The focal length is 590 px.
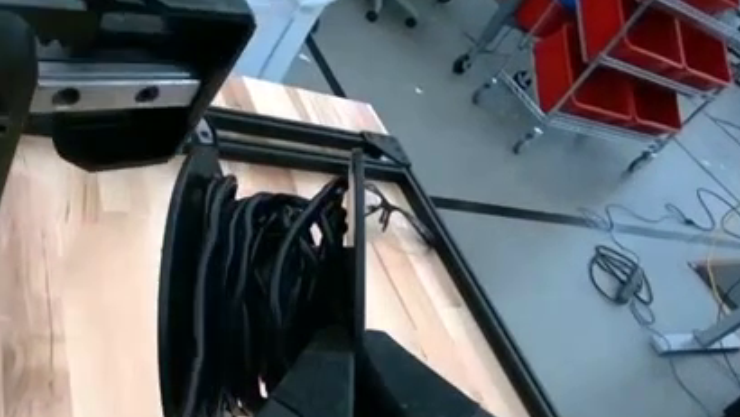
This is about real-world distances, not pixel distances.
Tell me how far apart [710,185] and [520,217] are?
2477 mm

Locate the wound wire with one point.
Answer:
(280, 286)

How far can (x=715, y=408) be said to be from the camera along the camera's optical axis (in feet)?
8.033

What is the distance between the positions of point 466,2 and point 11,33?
16.320ft

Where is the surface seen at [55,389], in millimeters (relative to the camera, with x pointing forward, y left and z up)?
(381, 223, -127)

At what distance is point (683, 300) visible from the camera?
2995 millimetres

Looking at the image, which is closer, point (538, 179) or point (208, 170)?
point (208, 170)

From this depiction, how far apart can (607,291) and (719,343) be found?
587 mm

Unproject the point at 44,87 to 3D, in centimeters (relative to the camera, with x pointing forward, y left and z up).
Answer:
(11.9, 7.0, 2.6)

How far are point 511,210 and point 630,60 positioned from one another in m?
1.027

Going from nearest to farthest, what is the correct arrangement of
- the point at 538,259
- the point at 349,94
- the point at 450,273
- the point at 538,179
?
the point at 450,273 < the point at 538,259 < the point at 349,94 < the point at 538,179

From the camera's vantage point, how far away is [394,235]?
2.376 feet

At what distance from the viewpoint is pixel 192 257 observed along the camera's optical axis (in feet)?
0.387

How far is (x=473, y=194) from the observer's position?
271.1 cm

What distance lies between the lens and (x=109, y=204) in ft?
1.724

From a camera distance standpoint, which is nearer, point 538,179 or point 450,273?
point 450,273

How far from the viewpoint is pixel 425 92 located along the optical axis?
10.576 feet

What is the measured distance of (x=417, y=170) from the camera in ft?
8.557

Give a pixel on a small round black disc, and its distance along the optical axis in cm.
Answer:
[186,286], 11.6 cm
